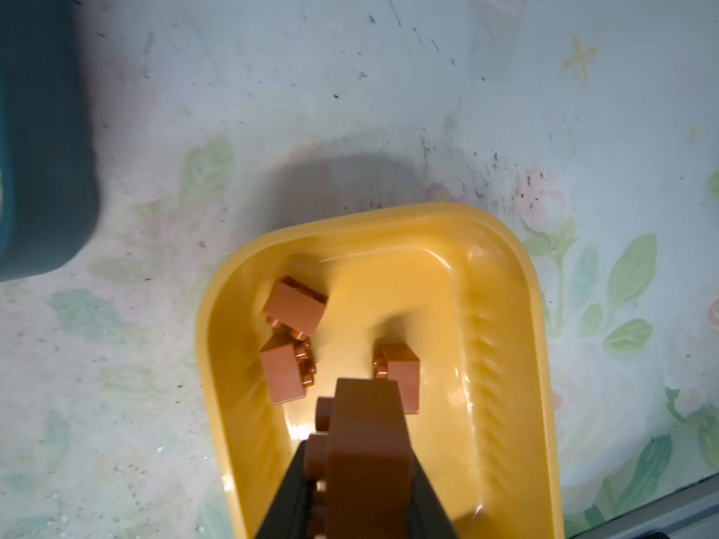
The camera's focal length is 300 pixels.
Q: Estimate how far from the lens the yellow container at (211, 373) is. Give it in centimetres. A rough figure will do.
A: About 14 centimetres.
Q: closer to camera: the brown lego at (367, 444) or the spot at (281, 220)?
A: The brown lego at (367, 444).
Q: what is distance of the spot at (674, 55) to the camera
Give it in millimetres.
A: About 219 millimetres.
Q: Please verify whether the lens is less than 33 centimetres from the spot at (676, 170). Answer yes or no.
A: Yes.
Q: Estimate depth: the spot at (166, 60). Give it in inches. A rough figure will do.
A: About 7 inches.
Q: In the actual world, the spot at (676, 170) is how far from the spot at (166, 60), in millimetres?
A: About 347 millimetres.
